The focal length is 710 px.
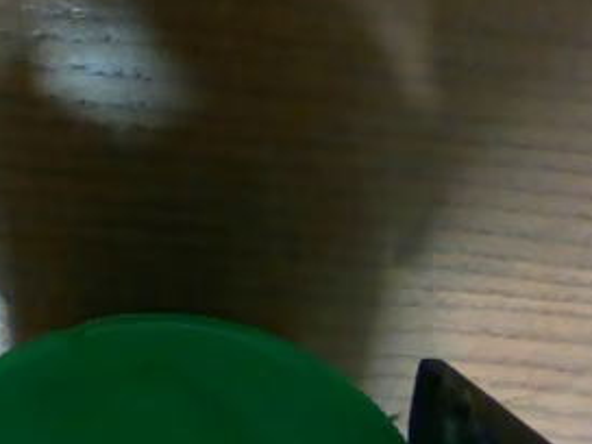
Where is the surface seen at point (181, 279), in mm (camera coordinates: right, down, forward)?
(-18, 9, 109)

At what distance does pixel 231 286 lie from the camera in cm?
11.1

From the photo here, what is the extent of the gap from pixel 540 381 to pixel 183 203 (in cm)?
7.1

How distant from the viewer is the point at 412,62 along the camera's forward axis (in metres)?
0.095

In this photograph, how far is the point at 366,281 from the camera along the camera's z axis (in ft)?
0.376

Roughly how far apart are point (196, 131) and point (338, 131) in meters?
0.019

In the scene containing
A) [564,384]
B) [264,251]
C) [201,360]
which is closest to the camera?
[201,360]

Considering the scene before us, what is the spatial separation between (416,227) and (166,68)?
1.76 inches

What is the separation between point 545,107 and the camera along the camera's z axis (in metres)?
0.102

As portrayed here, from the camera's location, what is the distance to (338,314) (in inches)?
4.62

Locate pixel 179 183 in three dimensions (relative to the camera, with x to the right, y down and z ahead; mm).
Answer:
(-17, -5, 99)

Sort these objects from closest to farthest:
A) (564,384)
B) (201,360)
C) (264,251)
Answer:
(201,360) → (264,251) → (564,384)

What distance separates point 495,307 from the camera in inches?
4.79

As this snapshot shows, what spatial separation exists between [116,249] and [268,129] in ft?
0.096

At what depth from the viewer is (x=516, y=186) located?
0.357ft

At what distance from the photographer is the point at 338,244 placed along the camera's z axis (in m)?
0.110

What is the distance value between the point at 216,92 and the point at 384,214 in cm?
3.2

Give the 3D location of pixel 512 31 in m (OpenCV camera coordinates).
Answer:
(0.027, -0.024, 0.095)

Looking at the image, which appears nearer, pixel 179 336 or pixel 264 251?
pixel 179 336

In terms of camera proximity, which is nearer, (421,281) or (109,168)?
(109,168)

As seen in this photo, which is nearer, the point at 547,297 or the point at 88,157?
the point at 88,157

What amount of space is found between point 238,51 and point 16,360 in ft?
0.154

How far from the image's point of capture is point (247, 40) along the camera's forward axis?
0.293 ft
